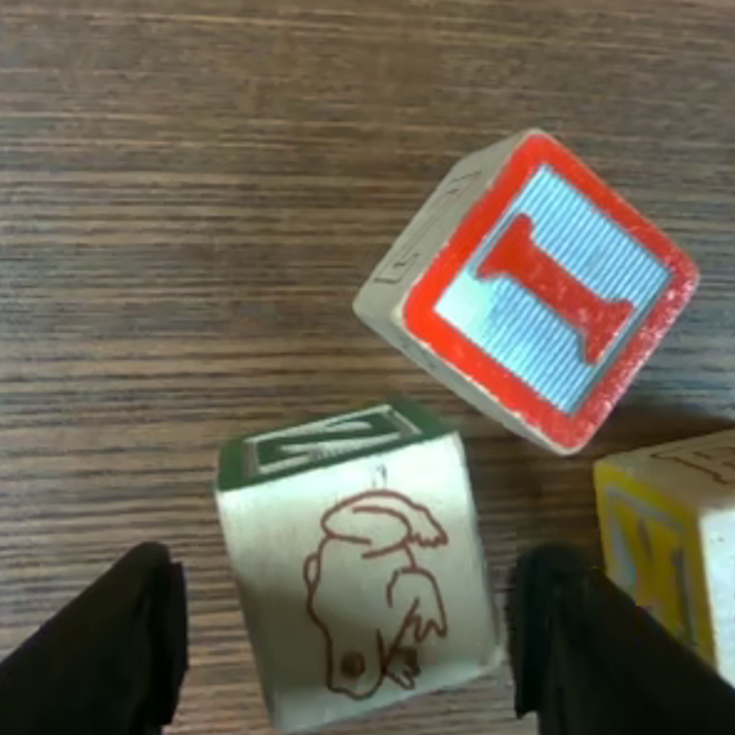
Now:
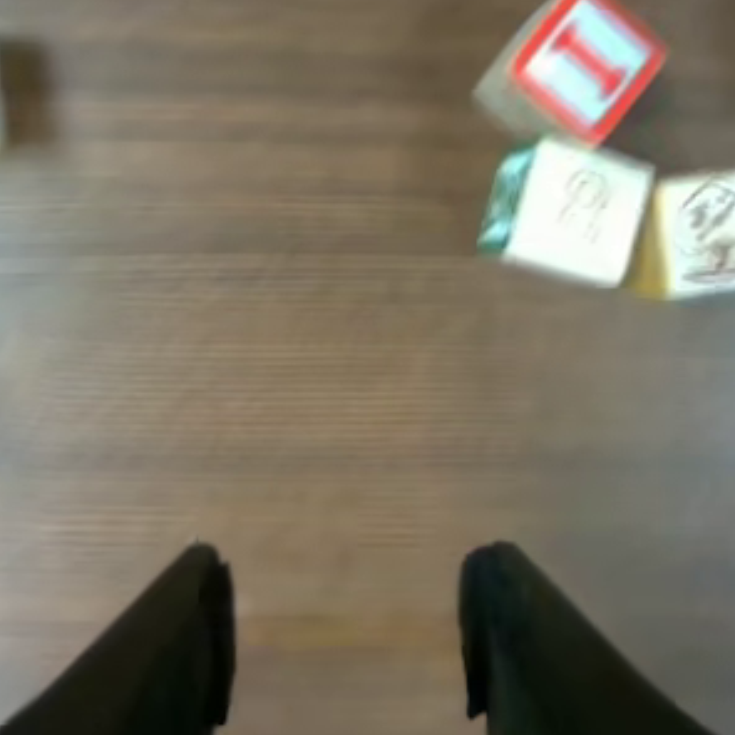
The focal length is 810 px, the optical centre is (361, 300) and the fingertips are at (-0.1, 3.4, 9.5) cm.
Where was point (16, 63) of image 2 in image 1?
out of view
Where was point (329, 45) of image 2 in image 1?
[79, 230]
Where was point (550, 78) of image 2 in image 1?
[483, 324]
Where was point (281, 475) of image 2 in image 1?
out of view
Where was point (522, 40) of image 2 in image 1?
[428, 237]
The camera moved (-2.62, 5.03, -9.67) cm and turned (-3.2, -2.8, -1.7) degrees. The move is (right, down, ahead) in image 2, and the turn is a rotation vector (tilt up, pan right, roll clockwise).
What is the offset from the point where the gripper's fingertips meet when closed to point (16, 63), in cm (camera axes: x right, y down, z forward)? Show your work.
In image 1: out of view, so can't triangulate
Depth ≈ 20.8 cm
Right of the camera = (x − centre x) × depth ÷ focal length = (16 − 361) × 20.8 ÷ 810 = -8.9 cm
Down from the camera = (y − centre y) × depth ÷ focal length = (63 − 300) × 20.8 ÷ 810 = -6.1 cm
From the fingertips = (right, down, depth) − fingertips = (-8.9, -6.1, 20.8) − (-0.1, 3.4, 9.5) = (-8.8, -9.5, 11.3) cm
Would closing now pinch that exact spot? no
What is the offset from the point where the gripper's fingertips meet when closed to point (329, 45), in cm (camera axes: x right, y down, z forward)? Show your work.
In image 1: (79, 230)
Lens distortion: small
Without the rotation = (79, 230) rotated by (3.2, 2.8, 1.7) degrees = (124, 178)
Shift in x = 124 − 329 = -205 px
Pixels from centre = 124 − 361 = -237 px
Depth = (focal length × move right − pixels from centre × move ahead) ÷ shift = (810 × (-2.62) − (-237) × (-9.67)) ÷ (-205) = (-2122.2 − 2291.79) ÷ (-205) = -4413.99 ÷ (-205) = 21.5 cm
Right of the camera = (x − centre x) × depth ÷ focal length = (329 − 361) × 21.5 ÷ 810 = -0.8 cm
Down from the camera = (y − centre y) × depth ÷ focal length = (45 − 300) × 21.5 ÷ 810 = -6.8 cm
From the fingertips = (right, down, depth) − fingertips = (-0.8, -6.8, 21.5) − (-0.1, 3.4, 9.5) = (-0.7, -10.2, 12.0) cm
Would closing now pinch that exact spot? no
